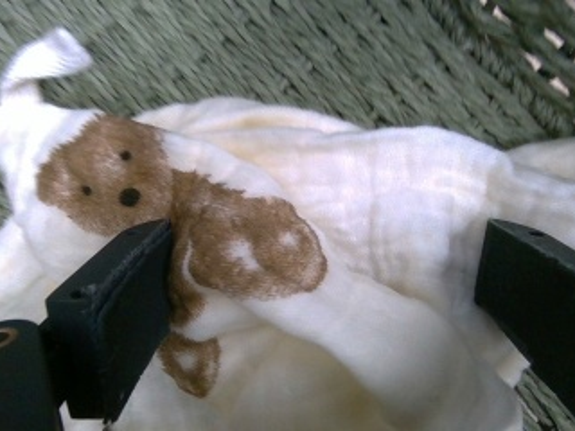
How far from the camera would you say the cream bear-print cloth @ (344, 216) is? (in centimeters) A rough figure will do. Answer: 9
Give me the depth of the spot at pixel (572, 207). (in centimeters) A rough figure will do. Answer: 8
Need to know the nearer one: the spot at pixel (274, 306) or the spot at pixel (288, 78). Answer: spot at pixel (274, 306)
